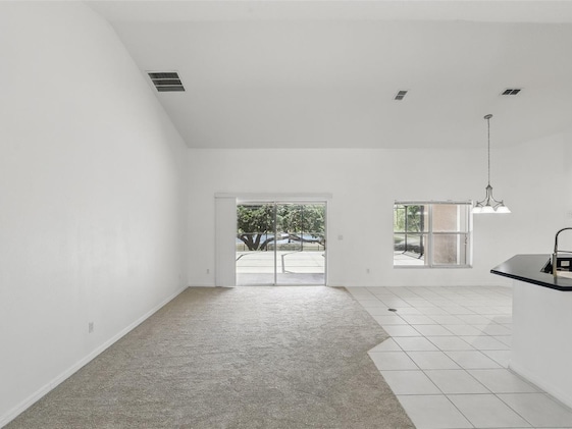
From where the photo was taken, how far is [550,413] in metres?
2.39

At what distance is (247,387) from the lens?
8.69ft

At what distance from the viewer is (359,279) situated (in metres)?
6.87

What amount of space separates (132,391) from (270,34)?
3.92 meters

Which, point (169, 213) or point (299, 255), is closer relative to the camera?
point (169, 213)

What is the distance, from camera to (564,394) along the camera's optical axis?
2.51 metres

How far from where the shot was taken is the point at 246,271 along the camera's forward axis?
7.17 metres

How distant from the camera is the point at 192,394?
2533 mm

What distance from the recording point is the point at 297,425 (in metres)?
2.17

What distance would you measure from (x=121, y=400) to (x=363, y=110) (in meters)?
5.06

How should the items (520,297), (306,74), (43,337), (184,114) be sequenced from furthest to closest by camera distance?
1. (184,114)
2. (306,74)
3. (520,297)
4. (43,337)

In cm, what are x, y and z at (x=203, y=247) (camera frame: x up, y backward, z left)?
(-68, -673, 175)

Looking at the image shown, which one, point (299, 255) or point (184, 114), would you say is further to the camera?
point (299, 255)

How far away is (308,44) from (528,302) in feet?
11.7

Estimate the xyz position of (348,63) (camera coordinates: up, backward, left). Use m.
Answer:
(2.00, -4.30, -0.82)

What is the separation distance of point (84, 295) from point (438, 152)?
22.3 feet

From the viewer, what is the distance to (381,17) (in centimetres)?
350

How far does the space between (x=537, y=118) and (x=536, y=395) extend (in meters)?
4.99

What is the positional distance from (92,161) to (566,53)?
18.6 feet

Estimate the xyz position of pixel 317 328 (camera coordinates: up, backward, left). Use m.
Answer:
(-1.47, -4.16, -0.40)

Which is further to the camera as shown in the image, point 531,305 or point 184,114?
point 184,114

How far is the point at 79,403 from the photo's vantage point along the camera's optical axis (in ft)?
7.86

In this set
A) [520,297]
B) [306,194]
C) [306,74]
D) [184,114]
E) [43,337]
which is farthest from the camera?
[306,194]
